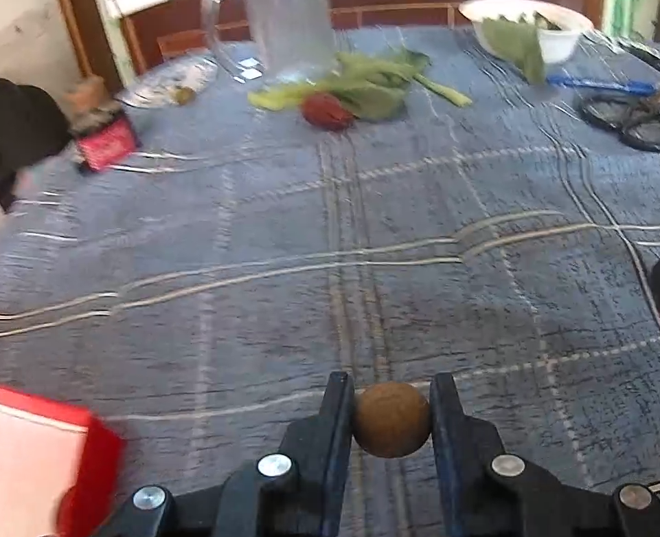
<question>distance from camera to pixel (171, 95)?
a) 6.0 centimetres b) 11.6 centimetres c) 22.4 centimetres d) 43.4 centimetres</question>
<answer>d)</answer>
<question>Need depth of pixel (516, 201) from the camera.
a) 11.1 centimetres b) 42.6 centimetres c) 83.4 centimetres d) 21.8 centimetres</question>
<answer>d)</answer>
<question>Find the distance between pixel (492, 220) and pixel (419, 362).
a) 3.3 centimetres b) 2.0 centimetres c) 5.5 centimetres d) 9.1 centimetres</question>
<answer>d)</answer>
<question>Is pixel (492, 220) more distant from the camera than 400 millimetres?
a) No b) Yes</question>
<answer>a)</answer>
